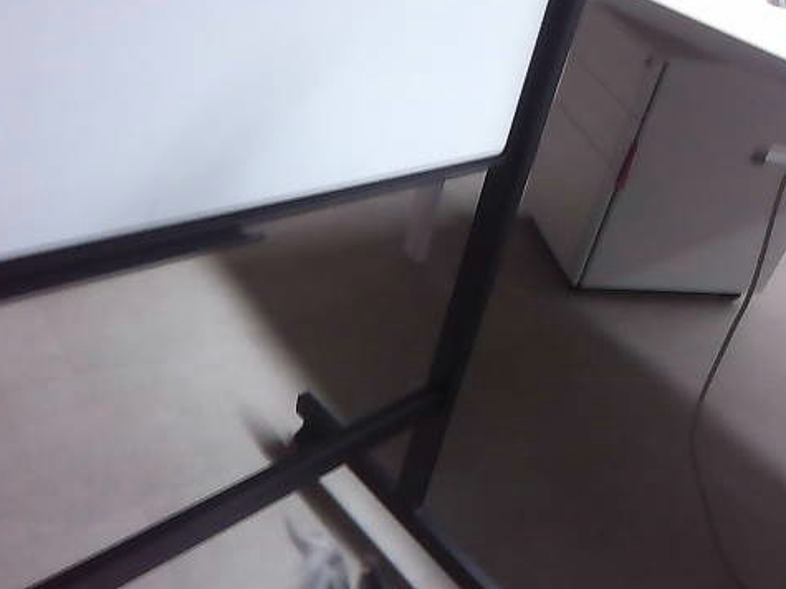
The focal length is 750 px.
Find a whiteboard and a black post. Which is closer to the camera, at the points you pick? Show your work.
Whiteboard: pixel (113, 60), depth ~ 44.0 cm
Black post: pixel (502, 189), depth ~ 81.1 cm
Depths: 44.0 < 81.1
Closer to the camera: whiteboard
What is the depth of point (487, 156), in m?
0.76
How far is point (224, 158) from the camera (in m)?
0.53
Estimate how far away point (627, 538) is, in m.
1.26
